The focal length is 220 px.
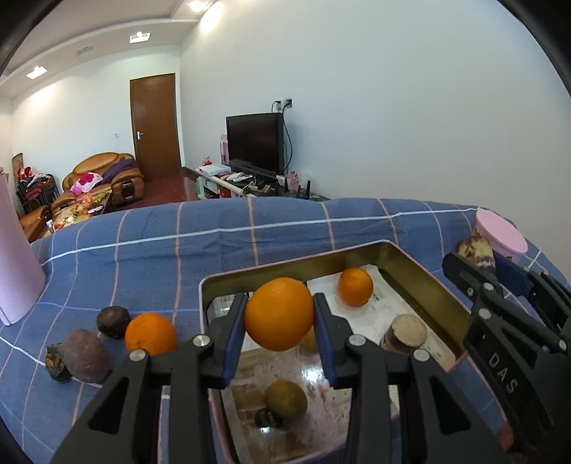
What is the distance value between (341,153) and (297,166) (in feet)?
1.32

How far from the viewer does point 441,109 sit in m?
0.62

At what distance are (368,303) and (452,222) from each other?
0.712 feet

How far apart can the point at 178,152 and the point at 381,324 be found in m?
4.42

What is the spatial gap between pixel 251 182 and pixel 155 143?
3.05 metres

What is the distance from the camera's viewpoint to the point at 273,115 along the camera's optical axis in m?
1.28

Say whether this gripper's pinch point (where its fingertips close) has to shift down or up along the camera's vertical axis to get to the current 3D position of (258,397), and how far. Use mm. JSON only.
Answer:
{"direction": "down", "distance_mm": 75}

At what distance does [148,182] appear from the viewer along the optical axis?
343.1 centimetres

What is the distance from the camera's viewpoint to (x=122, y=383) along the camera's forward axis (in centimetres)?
4.8

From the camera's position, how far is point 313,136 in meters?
1.28

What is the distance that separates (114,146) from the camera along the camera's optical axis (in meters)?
2.75

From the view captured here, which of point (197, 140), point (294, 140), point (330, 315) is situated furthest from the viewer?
point (197, 140)

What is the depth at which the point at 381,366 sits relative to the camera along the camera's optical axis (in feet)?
0.20

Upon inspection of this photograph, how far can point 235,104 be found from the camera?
184.0 cm

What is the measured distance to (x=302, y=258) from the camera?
0.657 ft

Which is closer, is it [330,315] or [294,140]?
[330,315]

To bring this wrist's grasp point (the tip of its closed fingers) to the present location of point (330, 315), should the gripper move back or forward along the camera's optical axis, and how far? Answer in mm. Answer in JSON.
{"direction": "back", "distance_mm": 35}

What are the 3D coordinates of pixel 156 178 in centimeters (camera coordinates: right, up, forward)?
(-232.9, 124.4, 355.0)

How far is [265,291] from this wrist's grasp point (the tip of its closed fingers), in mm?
28

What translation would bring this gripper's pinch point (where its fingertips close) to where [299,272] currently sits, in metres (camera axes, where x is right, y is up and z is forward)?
(0.019, 0.007, 0.078)

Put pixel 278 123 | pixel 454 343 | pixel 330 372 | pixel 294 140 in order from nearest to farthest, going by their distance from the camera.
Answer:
pixel 330 372 < pixel 454 343 < pixel 278 123 < pixel 294 140

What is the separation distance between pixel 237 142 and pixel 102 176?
2358 mm

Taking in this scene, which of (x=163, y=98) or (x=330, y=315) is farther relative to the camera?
(x=163, y=98)

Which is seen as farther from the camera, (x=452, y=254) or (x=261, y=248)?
(x=261, y=248)

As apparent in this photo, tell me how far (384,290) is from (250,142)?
5.424ft

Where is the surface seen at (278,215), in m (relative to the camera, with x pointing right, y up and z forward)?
(-0.001, 0.033, 0.254)

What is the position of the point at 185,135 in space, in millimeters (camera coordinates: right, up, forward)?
(-1686, 1955, 3322)
